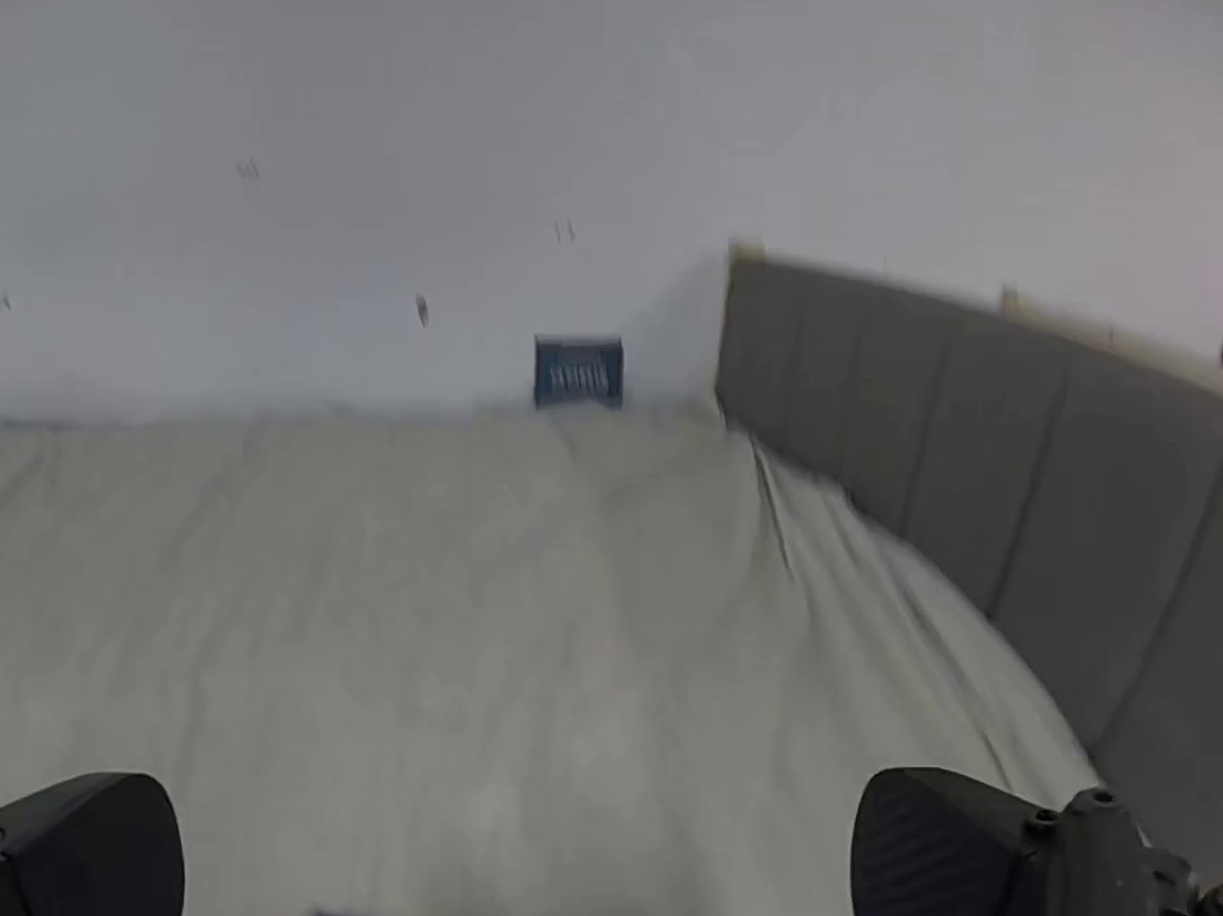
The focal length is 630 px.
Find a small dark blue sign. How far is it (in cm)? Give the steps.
Location: (572, 370)
Opposite edges: (535, 372), (622, 373)
Size in the image = sqrt((622 - 535)**2 + (373 - 372)**2) = 87 px
Real size ~ 17.6 cm
Depth = focal length * real size / size in the image = 630 * 17.6 / 87 = 127.4 cm
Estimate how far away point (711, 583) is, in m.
0.593
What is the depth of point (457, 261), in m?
1.133
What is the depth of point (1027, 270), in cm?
122.7
